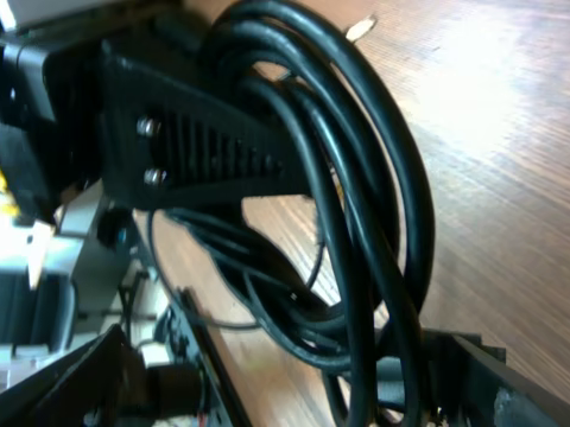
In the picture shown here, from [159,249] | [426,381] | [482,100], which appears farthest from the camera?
[159,249]

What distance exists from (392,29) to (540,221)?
22.1cm

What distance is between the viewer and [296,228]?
414mm

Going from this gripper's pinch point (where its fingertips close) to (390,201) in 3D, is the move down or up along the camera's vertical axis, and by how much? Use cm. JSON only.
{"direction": "up", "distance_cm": 3.8}

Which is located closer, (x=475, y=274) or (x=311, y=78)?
(x=311, y=78)

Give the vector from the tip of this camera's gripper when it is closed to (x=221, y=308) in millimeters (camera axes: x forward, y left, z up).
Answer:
(401, 81, -88)

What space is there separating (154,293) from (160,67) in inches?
98.30

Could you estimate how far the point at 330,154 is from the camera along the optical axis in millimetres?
97

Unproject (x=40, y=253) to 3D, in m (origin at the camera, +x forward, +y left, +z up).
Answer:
(1.968, 1.261, -0.205)

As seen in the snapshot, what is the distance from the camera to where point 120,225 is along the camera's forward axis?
2.208 meters

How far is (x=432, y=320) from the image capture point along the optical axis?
0.287 metres

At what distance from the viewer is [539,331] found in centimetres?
23.5

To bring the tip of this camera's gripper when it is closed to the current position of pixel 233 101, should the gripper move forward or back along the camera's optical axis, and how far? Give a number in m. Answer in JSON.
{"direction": "forward", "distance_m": 0.024}

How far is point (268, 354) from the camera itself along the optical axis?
415 millimetres

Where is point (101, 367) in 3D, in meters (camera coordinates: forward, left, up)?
(0.082, 0.040, -0.033)

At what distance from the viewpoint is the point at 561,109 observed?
24.6 cm

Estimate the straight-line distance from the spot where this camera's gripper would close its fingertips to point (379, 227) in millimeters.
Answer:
39

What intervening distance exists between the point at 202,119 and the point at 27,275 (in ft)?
8.665

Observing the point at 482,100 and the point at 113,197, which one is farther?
the point at 482,100

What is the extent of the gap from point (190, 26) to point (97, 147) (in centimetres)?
5.4

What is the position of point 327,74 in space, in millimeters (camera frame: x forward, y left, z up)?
(97, -11, 35)

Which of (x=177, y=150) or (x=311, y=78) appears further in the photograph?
(x=177, y=150)

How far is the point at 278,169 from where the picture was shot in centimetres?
13.2

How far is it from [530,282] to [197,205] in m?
0.217

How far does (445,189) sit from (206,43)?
0.761 ft

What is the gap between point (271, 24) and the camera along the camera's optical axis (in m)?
0.105

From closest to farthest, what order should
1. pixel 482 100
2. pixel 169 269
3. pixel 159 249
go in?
pixel 482 100 < pixel 169 269 < pixel 159 249
